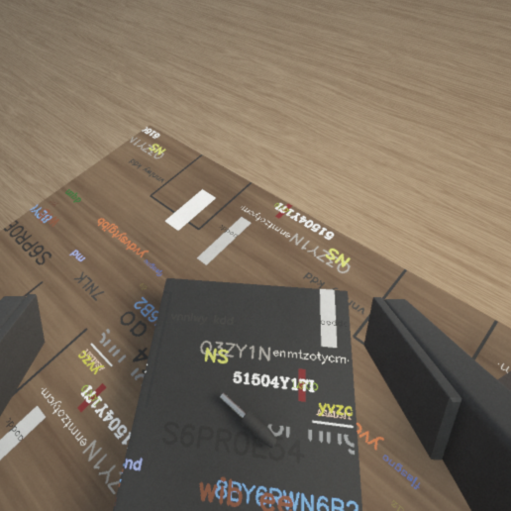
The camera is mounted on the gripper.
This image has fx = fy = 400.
Hey, is the hand aimed at the plug to within about 1.9in?
No.
Hey, is the hand aimed at pixel (124, 472) to within about 2in?
No.
Hey, is the hand aimed at the book to within about 2in?
No.
Along the approach axis only, how far from the fingertips to the book, in inches? Digits only.
3.9
How far is pixel (202, 409) from the end of the gripper fingers, in inches? Digits only.
5.7
Robot self-check: advance 2in in gripper direction; still short of the plug?
Yes.
